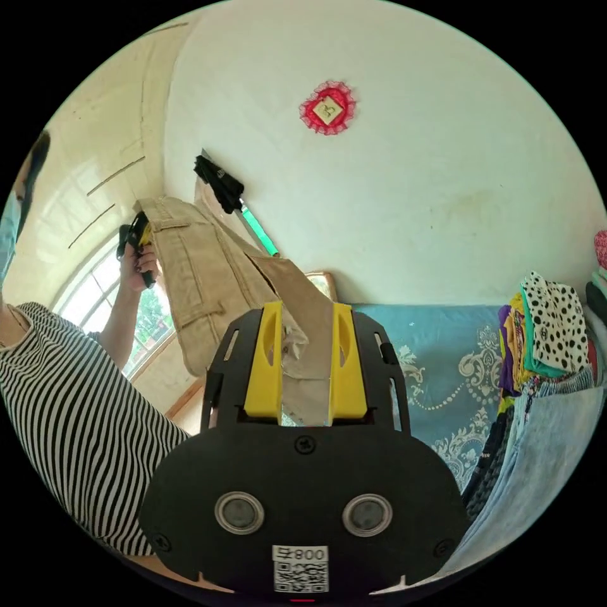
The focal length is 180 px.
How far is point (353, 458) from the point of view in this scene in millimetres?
41

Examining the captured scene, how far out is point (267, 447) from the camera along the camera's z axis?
0.142 ft

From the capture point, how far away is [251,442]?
4.4cm

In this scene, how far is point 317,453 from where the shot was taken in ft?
0.140

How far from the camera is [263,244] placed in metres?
0.999

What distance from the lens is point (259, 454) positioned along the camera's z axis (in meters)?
0.042

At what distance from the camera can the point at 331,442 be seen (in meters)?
0.045

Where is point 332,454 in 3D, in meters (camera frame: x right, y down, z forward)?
(0.008, 0.043, 0.042)

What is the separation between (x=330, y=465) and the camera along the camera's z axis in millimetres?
40

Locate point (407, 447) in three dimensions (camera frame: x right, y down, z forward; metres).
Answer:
(0.033, 0.045, 0.042)

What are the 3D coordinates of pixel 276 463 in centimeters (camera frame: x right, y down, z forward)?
(-0.8, 4.4, 4.0)

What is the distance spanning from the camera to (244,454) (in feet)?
0.134
